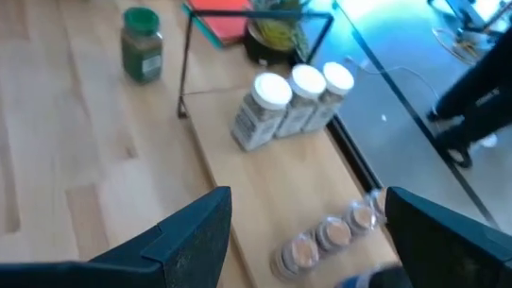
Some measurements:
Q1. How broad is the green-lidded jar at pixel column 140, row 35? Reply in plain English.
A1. About 2.1 inches.

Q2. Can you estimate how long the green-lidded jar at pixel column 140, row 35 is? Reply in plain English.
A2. 4.2 inches end to end.

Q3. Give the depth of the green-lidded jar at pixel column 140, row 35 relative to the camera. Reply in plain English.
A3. Looks like 15.4 inches.

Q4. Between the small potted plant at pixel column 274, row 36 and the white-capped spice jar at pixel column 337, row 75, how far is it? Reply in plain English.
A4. About 7.1 inches apart.

